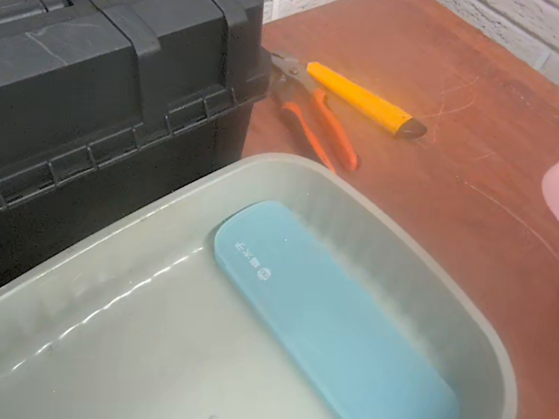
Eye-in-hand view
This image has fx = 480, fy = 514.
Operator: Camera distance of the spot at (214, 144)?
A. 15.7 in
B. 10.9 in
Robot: A
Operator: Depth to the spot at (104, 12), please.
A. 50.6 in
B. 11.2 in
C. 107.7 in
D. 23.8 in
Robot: B
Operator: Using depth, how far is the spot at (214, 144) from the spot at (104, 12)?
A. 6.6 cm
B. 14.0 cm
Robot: B
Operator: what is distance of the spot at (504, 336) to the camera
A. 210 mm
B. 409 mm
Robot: B
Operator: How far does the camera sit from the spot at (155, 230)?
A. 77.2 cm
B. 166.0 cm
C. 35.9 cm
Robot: C
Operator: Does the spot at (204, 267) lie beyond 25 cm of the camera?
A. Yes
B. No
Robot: A
